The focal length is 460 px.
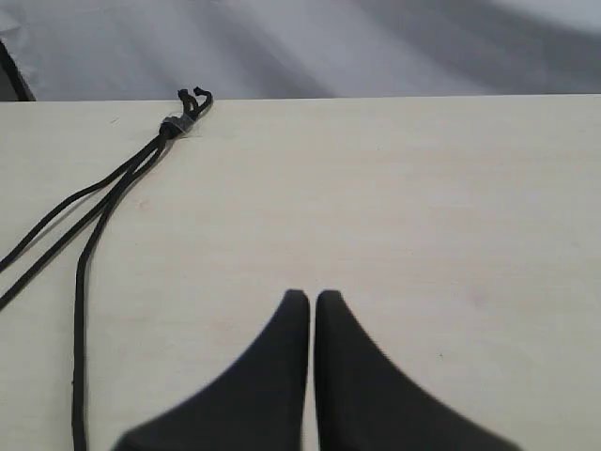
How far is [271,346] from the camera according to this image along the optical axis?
8.7 cm

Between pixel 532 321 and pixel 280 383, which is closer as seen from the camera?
pixel 280 383

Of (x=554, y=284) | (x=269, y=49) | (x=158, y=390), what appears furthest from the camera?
(x=269, y=49)

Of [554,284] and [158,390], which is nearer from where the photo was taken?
[158,390]

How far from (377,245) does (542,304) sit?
130 mm

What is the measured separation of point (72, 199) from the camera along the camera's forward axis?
49.5 cm

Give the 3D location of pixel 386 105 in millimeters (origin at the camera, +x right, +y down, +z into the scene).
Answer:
(117, -136, 624)

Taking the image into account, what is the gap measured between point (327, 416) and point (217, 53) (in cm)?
94.0

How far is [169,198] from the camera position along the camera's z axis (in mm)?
490

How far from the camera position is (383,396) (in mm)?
70

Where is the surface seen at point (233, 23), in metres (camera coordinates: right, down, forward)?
(-0.128, -0.354, 0.897)

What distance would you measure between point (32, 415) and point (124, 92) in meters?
0.862

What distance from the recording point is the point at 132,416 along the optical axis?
292 millimetres

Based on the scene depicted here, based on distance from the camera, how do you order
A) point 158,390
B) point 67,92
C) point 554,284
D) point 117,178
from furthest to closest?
point 67,92 > point 117,178 > point 554,284 > point 158,390

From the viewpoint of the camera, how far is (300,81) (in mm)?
949

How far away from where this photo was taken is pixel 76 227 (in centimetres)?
45.4

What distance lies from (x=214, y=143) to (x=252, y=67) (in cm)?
41.6

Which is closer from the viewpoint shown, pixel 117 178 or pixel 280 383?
pixel 280 383

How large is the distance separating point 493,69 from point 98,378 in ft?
2.730

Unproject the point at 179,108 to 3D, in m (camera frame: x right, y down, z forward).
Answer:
(-0.176, -0.144, 0.682)

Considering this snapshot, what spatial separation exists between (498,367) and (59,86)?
109.3 centimetres

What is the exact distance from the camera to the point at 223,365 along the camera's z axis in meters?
0.316

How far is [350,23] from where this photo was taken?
0.868m
